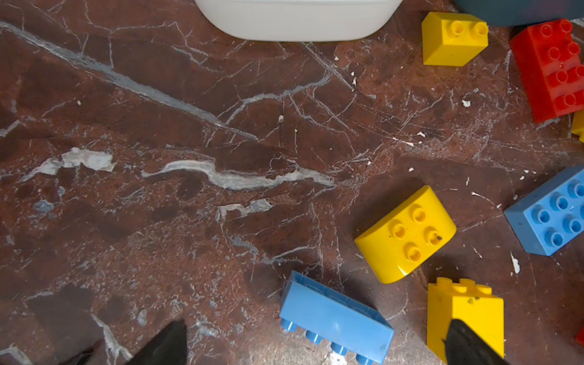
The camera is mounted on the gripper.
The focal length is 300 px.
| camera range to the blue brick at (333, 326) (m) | 0.166 |
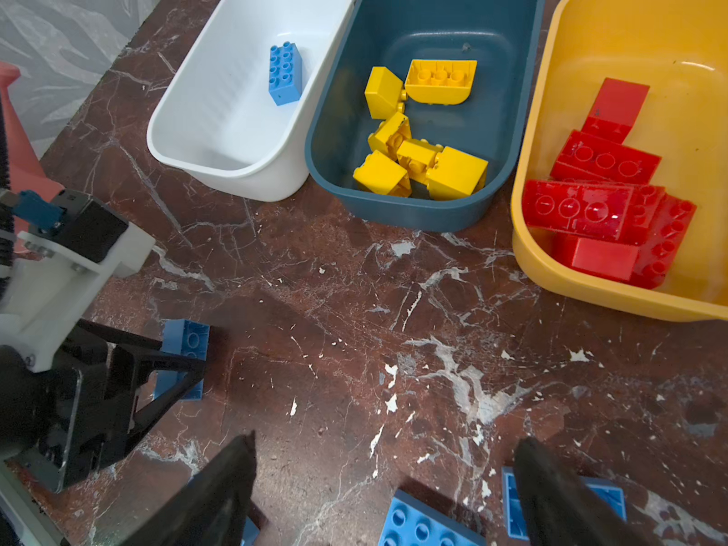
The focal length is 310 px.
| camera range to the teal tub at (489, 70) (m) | 0.306 |
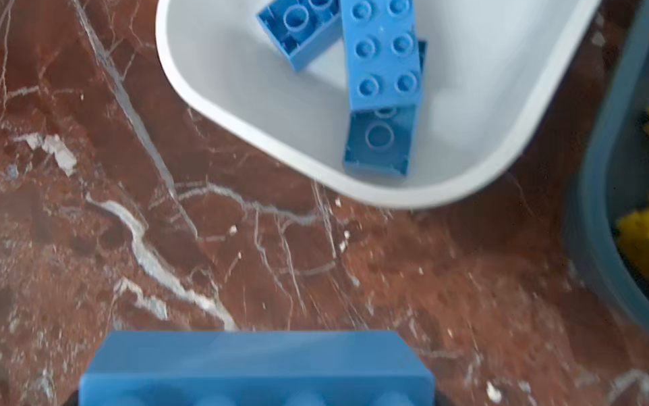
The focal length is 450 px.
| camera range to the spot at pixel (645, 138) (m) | 0.222 |
